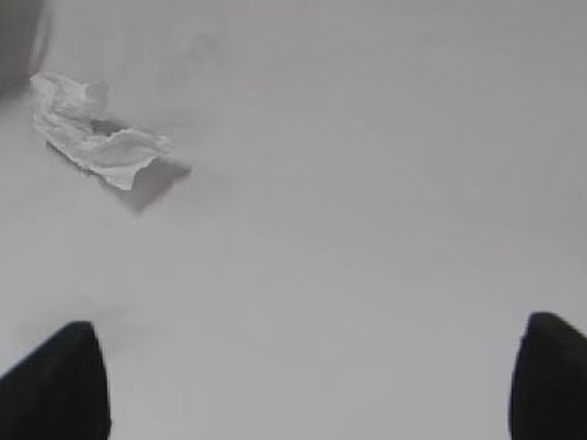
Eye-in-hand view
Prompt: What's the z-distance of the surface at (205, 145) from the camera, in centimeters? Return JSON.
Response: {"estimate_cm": 41.9}

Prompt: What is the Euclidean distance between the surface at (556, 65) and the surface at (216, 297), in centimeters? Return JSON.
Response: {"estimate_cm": 27.4}

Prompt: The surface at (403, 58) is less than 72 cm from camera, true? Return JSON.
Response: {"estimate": true}

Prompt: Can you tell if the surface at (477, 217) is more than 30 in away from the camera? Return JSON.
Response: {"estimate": false}

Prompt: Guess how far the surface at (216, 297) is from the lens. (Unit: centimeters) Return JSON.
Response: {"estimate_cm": 35.7}

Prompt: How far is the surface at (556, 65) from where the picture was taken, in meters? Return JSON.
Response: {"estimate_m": 0.474}

